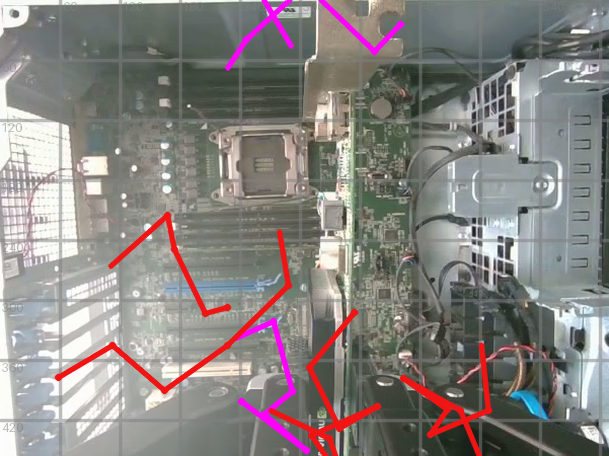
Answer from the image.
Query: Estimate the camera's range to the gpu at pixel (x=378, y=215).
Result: Approx. 15.4 in
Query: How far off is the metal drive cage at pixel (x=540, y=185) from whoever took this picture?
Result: Approx. 12.2 in
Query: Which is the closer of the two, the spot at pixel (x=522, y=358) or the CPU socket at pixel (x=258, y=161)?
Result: The spot at pixel (x=522, y=358)
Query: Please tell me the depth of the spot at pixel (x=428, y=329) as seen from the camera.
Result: Approx. 15.2 in
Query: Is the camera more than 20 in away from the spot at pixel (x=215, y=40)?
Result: No
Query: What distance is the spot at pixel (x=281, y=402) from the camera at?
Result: Approx. 3.7 in
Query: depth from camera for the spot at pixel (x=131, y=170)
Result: Approx. 15.0 in
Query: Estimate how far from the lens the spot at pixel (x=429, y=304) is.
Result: Approx. 15.7 in
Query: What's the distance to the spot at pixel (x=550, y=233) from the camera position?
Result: Approx. 12.3 in
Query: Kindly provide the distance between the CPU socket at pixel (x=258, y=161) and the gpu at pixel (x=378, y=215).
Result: Approx. 5.0 in
